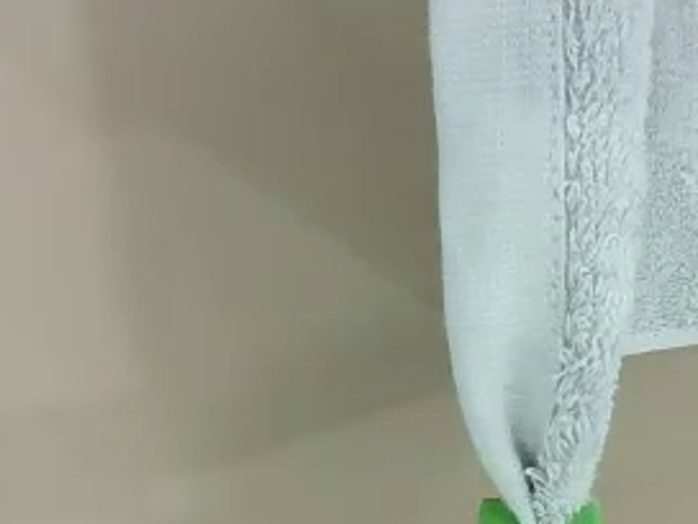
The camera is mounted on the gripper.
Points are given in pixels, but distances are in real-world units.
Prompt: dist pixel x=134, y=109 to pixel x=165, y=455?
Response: Around 99 mm.

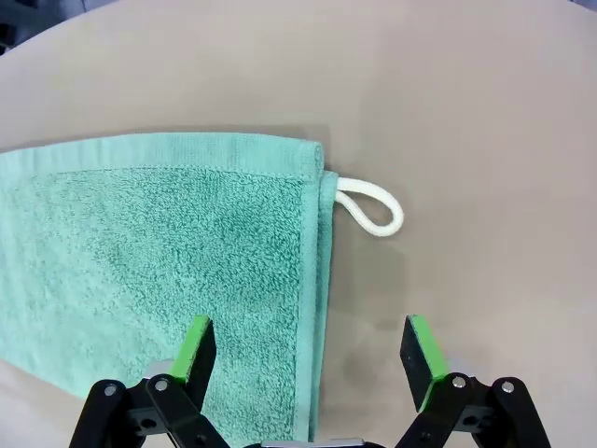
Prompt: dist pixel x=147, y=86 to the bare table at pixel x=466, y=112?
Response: Around 150 mm.

